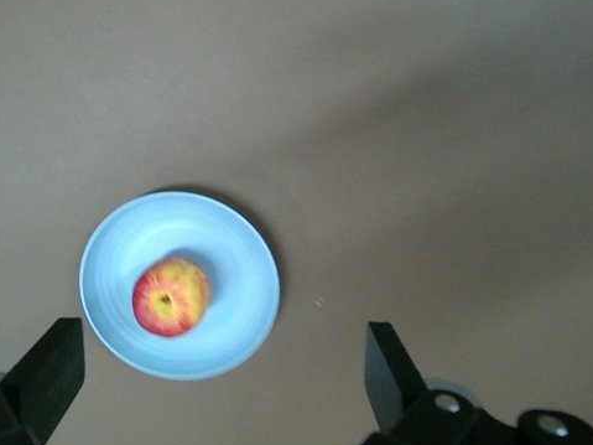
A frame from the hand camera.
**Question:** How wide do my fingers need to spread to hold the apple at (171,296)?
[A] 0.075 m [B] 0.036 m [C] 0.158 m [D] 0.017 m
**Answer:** A

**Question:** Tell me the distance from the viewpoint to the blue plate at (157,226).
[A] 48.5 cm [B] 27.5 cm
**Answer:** A

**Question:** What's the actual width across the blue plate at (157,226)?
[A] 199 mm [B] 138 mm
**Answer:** A

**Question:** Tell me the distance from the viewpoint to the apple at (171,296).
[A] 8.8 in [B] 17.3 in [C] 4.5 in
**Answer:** B

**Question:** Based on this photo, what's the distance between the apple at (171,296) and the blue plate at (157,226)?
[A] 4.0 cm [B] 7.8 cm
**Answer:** B

